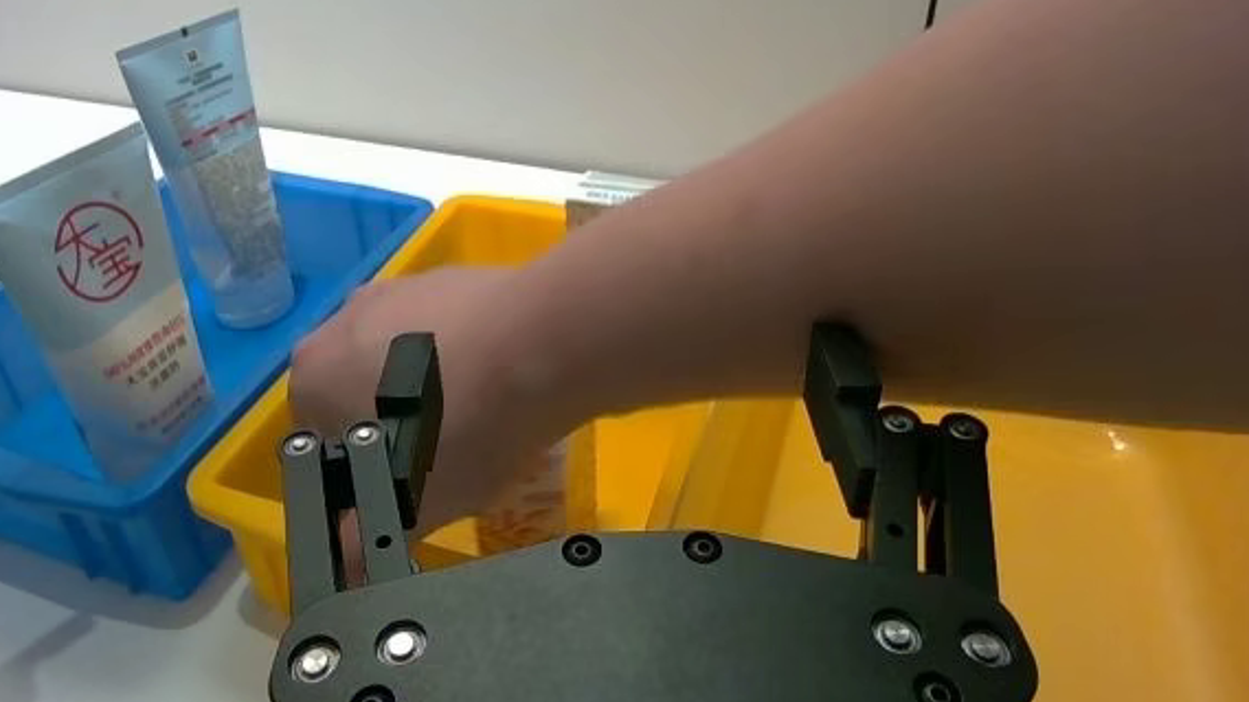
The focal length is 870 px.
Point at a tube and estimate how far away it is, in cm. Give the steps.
Location: (185, 75)
Edge pixels: (176, 32), (278, 315)
Span in pixels = √((278 − 176)² + (315 − 32)²) = 301 px
Real span ≈ 14.7 cm
Distance from the camera = focal length × real span ÷ span in pixels = 870 × 14.7 ÷ 301 = 42.5 cm
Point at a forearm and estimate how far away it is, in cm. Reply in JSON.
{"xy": [1039, 207], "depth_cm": 10.2}
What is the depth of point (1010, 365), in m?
0.118
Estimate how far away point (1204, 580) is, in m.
0.287
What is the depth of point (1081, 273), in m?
0.101
